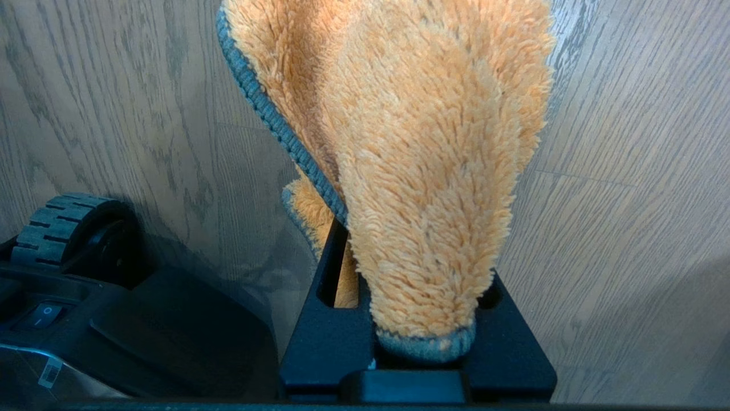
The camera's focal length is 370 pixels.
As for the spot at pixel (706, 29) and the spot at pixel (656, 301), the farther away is the spot at pixel (656, 301).
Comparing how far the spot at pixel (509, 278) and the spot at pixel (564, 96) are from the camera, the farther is the spot at pixel (509, 278).
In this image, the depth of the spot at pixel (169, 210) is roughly nineteen inches.
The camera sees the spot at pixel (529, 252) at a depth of seventeen inches.
